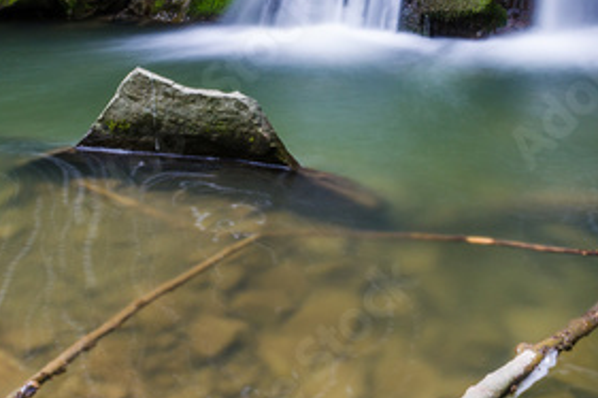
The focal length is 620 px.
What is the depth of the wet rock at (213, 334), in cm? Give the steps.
Edges: (188, 329), (246, 329)
Actual size ≈ 19.6 cm
Size in pixels = 246 − 188 = 58 px
Distance = focal length × actual size ÷ size in pixels = 620 × 19.6 ÷ 58 = 209.5 cm
